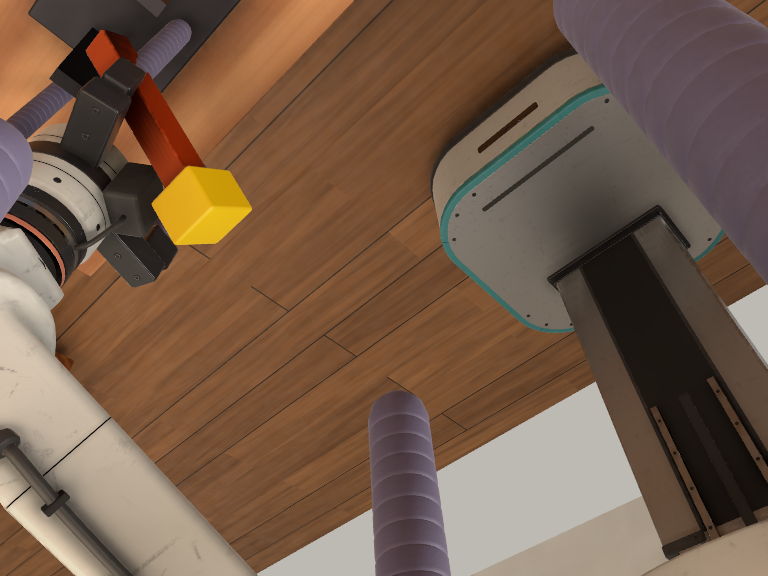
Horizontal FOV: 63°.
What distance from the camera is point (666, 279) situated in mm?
1139

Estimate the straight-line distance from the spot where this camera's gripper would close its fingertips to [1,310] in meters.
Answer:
0.22

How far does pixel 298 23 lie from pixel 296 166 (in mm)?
965

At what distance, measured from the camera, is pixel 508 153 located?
1156 mm

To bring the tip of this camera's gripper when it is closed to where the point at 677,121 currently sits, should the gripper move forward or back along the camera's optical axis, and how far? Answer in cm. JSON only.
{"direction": "back", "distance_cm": 7.2}

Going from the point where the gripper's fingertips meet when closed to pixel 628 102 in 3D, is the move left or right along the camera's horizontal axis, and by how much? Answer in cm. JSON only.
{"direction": "right", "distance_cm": 4.3}

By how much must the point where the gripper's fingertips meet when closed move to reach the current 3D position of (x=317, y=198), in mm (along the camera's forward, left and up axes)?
(1351, 145, 194)

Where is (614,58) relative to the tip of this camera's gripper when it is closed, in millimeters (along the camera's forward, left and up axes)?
(-57, -42, 13)

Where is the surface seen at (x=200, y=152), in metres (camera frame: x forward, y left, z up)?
(0.544, 0.158, 0.117)

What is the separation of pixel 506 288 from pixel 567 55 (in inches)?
18.93

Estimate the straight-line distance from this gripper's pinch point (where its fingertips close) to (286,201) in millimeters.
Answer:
1382

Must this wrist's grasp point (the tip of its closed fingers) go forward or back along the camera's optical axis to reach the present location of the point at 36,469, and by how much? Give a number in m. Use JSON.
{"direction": "forward", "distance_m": 0.144}

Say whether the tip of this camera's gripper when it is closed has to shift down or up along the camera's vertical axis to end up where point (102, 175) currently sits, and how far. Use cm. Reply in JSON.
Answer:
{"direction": "up", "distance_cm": 4.9}

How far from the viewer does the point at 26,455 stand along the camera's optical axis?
28.8 cm

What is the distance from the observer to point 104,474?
12.07 inches

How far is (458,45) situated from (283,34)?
2.873 feet

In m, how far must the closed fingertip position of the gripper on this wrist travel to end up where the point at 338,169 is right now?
1.33

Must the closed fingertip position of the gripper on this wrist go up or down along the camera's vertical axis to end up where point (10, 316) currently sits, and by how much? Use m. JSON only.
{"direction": "down", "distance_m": 0.031}

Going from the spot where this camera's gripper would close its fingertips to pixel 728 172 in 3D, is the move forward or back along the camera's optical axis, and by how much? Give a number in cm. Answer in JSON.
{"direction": "back", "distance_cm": 8.1}

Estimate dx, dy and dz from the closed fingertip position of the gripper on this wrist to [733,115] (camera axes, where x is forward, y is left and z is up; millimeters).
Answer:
(-80, -45, -1)
